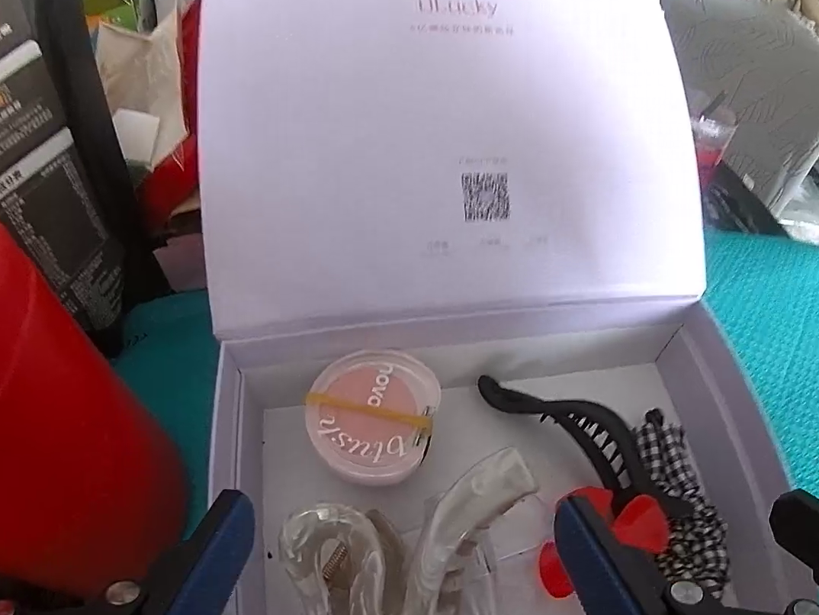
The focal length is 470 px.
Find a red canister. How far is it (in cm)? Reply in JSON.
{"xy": [10, 493], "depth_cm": 9.5}
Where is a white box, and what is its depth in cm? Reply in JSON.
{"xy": [345, 120], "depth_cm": 16.2}
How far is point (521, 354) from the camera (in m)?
0.210
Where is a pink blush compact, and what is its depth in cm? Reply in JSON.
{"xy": [370, 410], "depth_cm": 17.6}
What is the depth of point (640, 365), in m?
0.232
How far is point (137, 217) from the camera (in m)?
0.218
